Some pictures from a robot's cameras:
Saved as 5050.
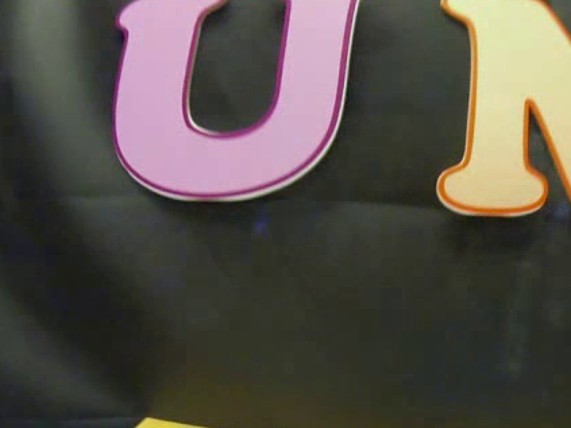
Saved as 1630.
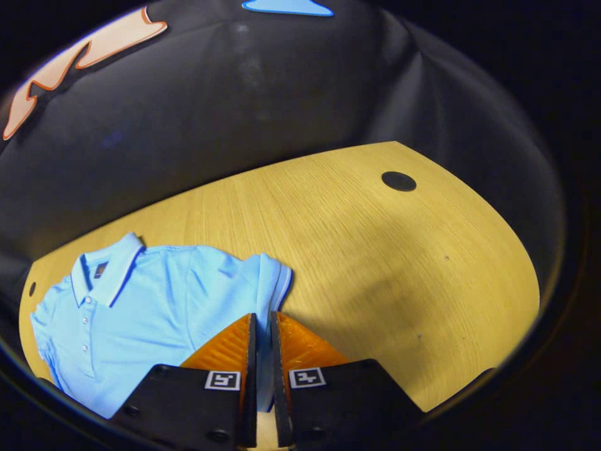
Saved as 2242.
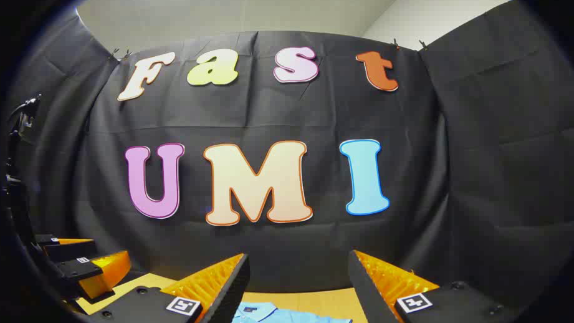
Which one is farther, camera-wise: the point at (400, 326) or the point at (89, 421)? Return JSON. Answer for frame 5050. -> {"answer": "point at (89, 421)"}
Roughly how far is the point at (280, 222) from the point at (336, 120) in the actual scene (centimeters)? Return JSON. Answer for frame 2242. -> {"answer_cm": 47.6}
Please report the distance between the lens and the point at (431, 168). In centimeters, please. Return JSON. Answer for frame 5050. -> {"answer_cm": 40.0}
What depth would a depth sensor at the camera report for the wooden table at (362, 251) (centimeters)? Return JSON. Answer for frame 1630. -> {"answer_cm": 18.8}
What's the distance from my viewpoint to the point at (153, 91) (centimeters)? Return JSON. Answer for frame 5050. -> {"answer_cm": 46.3}
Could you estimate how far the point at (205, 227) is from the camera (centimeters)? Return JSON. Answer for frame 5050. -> {"answer_cm": 45.5}
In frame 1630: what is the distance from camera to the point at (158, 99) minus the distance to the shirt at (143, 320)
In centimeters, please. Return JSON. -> {"answer_cm": 3.5}
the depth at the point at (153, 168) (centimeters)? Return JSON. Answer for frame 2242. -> {"answer_cm": 59.2}
